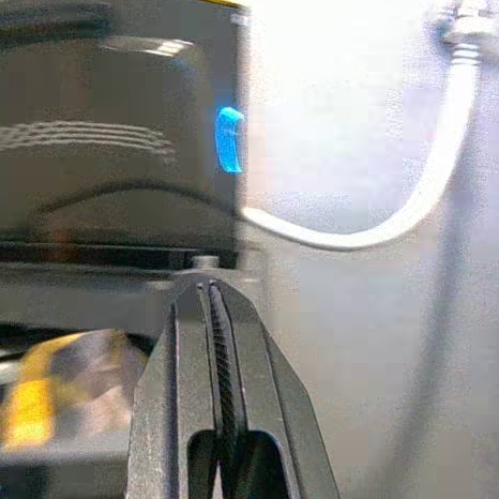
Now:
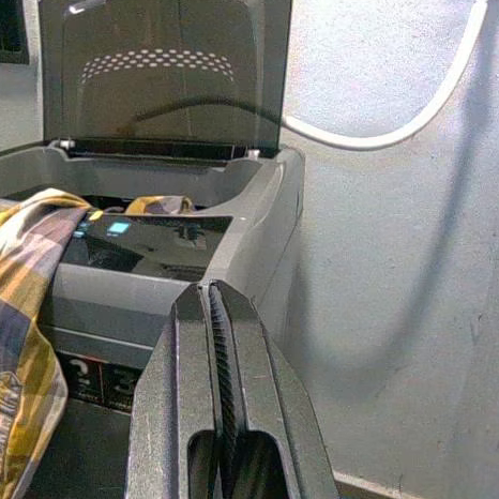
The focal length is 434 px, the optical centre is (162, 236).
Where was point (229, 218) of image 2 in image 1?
hidden
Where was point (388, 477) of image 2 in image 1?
out of view
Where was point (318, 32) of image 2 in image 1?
[270, 98]
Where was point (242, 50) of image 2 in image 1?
[183, 123]
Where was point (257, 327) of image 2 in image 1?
on the gripper
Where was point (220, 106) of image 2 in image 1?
[157, 196]
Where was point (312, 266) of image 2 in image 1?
hidden
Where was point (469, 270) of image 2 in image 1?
[478, 383]
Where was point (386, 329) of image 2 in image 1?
[383, 461]
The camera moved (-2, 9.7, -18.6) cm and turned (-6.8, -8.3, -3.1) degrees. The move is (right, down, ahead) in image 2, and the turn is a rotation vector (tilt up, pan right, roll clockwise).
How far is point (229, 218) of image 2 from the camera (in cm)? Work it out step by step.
In image 1: hidden, so can't triangulate
Estimated depth ≈ 42.5 cm
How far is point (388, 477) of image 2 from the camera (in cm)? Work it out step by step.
In image 1: out of view, so can't triangulate
Estimated depth ≈ 81.8 cm
